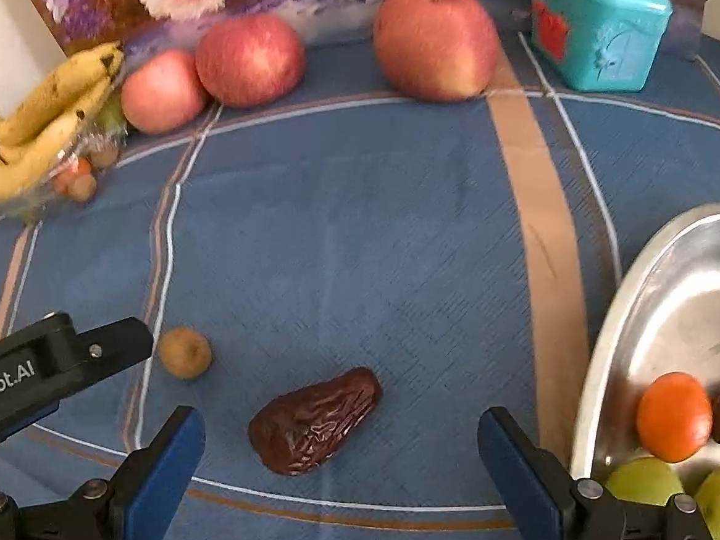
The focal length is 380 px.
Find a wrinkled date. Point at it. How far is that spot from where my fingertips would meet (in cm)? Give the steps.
Where the fingertips would meet: at (342, 411), depth ≈ 12.9 cm
Wrinkled date: at (314, 419), depth ≈ 13.3 cm
Forward = object depth − fingertip depth = 13.3 − 12.9 = 0.4 cm
Right of the fingertips ≈ -1.0 cm
Down from the fingertips ≈ 0.4 cm
Total distance = √(forward² + right² + down²) = √(0.4² + (-1.0)² + 0.4²) = 1.1 cm
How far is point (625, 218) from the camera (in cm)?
14.2
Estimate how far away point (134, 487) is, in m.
0.068
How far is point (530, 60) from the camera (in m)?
0.201
